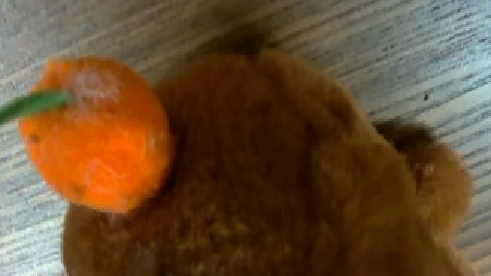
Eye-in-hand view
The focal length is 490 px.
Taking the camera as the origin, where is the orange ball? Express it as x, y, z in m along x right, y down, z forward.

[-0.025, 0.002, 0.073]

